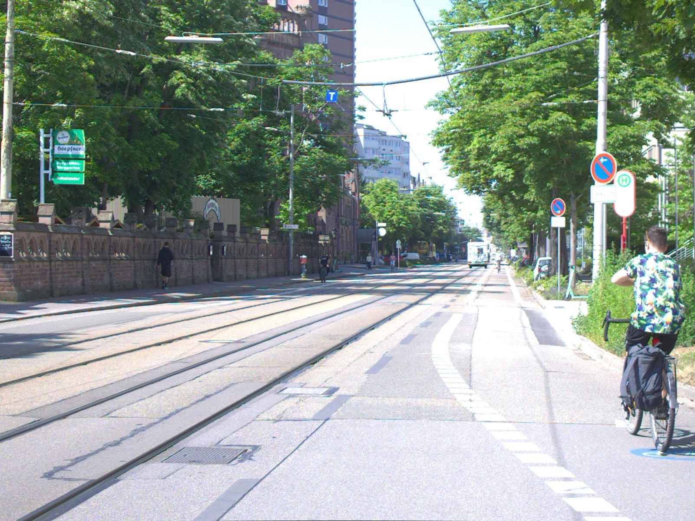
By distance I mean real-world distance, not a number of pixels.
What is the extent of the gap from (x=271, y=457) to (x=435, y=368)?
8.39m

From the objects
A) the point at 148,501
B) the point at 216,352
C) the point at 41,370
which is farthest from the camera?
the point at 216,352

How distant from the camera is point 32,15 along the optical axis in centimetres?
4641

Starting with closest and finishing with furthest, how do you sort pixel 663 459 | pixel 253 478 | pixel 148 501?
pixel 148 501 < pixel 253 478 < pixel 663 459

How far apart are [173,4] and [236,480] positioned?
58.1 metres

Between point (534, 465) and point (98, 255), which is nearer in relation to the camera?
point (534, 465)

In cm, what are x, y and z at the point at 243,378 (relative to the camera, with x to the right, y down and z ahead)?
(-123, 140, 1764)

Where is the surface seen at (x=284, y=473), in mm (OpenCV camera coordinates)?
(-425, 1430, 10067)

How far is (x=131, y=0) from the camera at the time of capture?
54989 millimetres

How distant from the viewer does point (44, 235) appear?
43.8 metres

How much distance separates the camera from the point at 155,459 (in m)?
11.2

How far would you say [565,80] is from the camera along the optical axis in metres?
50.4

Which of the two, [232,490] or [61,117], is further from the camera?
[61,117]

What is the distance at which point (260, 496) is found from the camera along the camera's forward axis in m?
9.09

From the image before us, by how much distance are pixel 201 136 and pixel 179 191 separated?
3.04 meters

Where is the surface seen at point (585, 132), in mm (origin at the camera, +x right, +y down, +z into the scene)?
(8102, -4343, 50755)

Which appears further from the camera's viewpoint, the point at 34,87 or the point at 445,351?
the point at 34,87

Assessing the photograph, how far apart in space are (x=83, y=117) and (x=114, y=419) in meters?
34.8

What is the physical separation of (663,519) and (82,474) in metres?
3.94

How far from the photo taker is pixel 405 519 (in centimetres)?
835

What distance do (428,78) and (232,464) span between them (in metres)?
32.8

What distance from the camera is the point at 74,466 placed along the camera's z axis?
1057 cm

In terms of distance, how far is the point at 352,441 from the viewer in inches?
465
